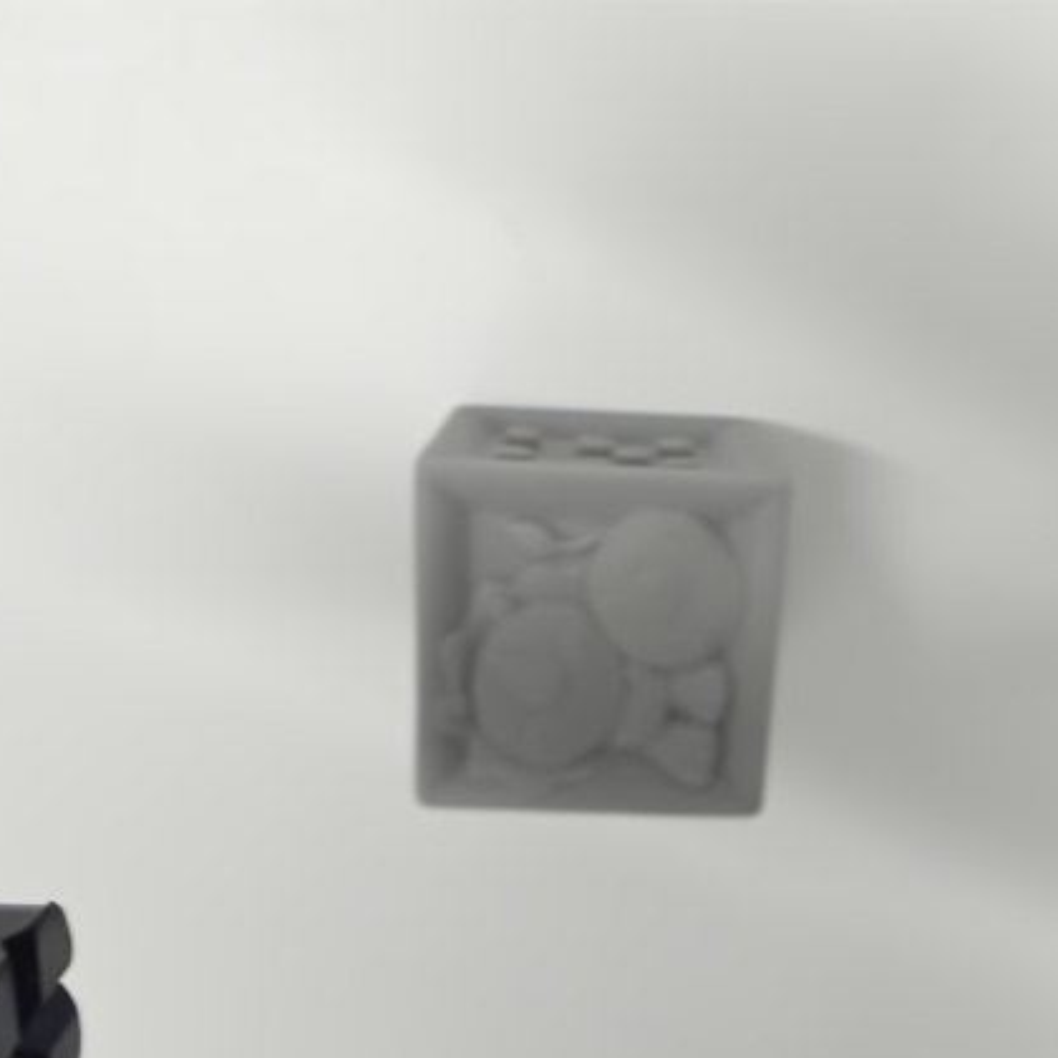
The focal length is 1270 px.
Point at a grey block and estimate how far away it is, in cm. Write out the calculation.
Pixel: (600, 580)
Edges: (419, 604), (777, 616)
Span in pixels = √((777 - 419)² + (616 - 604)²) = 358 px
True span ≈ 5.3 cm
Depth = focal length · true span / span in pixels = 1270 · 5.3 / 358 = 18.8 cm
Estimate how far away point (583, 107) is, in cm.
21.5
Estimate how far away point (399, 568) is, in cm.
23.8
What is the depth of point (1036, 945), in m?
0.258
